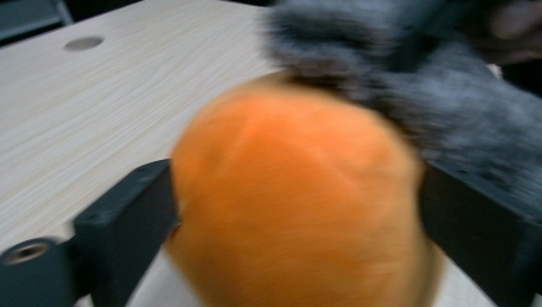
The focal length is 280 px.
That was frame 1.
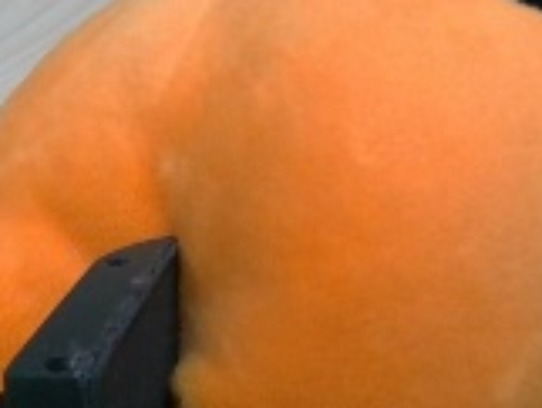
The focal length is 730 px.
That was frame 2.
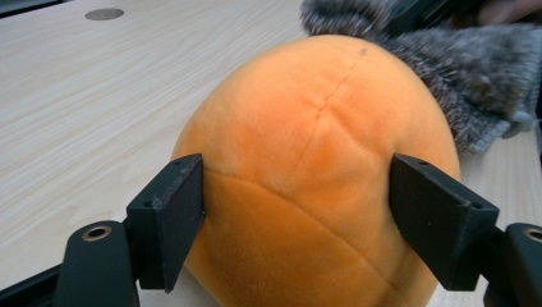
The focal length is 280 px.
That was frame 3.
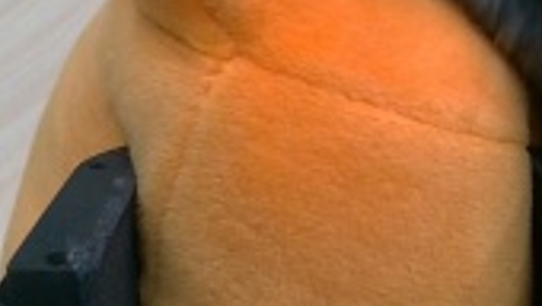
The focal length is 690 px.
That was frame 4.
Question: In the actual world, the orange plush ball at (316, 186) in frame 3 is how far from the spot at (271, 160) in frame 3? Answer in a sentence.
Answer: That's roughly 1.6 cm.

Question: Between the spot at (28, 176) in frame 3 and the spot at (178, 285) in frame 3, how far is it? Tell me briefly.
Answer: Just about 13.2 cm.

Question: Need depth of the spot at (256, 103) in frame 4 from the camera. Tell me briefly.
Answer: Estimated at 8.0 cm.

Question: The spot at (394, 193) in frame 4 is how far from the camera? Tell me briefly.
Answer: Maybe 8.0 cm.

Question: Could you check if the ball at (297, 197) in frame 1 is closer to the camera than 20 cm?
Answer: Yes

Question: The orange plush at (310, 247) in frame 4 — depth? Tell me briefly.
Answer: Somewhere near 8.1 cm.

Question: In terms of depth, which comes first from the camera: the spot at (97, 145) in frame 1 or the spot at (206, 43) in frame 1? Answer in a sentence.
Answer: It looks like the spot at (97, 145) in frame 1 is nearer.

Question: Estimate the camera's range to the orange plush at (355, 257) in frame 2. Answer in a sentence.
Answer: The camera is 7.7 cm from the orange plush at (355, 257) in frame 2.

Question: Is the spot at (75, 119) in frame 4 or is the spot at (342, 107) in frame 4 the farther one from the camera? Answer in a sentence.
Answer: I'd go with the spot at (75, 119) in frame 4.

